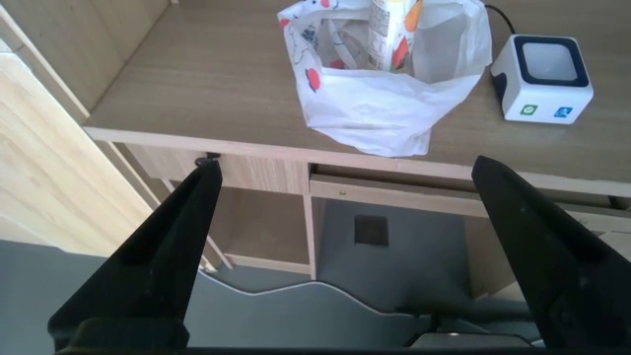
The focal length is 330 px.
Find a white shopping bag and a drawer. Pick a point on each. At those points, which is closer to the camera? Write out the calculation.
White shopping bag: pixel (375, 99), depth ≈ 37.8 cm
Drawer: pixel (394, 182), depth ≈ 52.5 cm
Compare the depths: 37.8 < 52.5
Closer: white shopping bag
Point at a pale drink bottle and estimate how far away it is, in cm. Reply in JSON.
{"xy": [392, 25], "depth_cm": 43.3}
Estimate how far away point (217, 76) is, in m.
0.514
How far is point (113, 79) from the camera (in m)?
0.513
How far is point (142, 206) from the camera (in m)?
0.671
